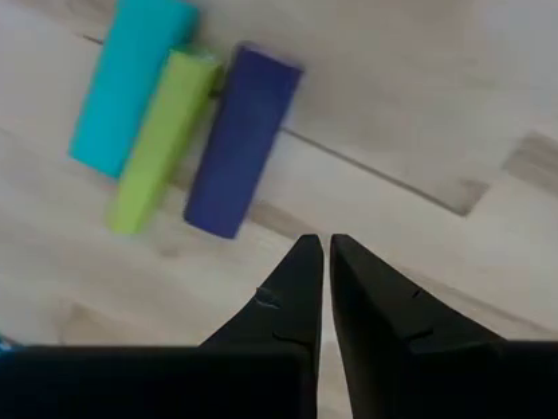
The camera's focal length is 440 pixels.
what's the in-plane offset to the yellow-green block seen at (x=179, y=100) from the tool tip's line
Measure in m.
left by 0.049 meters and up by 0.029 meters
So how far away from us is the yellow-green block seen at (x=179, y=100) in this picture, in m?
~0.151 meters
